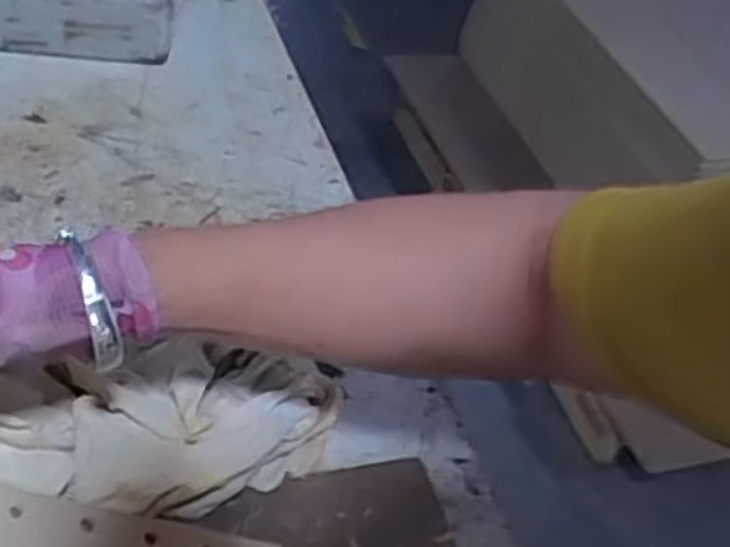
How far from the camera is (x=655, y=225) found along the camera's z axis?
12.94 inches

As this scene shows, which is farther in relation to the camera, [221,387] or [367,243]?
[221,387]

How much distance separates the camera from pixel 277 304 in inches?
14.76

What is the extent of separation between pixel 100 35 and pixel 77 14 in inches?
1.01

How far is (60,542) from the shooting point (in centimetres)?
33.1

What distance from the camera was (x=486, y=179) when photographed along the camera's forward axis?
202.0 cm

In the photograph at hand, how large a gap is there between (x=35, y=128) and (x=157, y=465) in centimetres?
33.9

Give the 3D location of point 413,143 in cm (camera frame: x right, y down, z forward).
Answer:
(10.5, -28.9, 199.0)

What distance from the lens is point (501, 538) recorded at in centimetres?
150.9

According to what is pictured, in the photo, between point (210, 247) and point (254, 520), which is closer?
point (210, 247)

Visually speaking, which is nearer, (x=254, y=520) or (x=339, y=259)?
(x=339, y=259)

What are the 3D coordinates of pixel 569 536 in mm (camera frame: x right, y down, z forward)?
(320, 418, 1505)

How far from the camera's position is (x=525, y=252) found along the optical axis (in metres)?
0.374

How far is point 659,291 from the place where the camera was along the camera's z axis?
1.019ft

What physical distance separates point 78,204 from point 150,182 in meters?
0.057

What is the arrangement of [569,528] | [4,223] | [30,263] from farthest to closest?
[569,528] → [4,223] → [30,263]

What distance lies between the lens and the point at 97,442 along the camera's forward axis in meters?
0.426

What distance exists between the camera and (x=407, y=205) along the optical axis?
387 mm

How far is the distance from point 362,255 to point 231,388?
140 millimetres

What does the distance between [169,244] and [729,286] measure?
0.205 m

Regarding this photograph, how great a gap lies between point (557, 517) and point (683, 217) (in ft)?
4.173

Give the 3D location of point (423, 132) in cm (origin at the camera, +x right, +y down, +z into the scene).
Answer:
(13.2, -32.4, 205.7)

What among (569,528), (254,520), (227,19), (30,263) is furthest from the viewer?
(569,528)
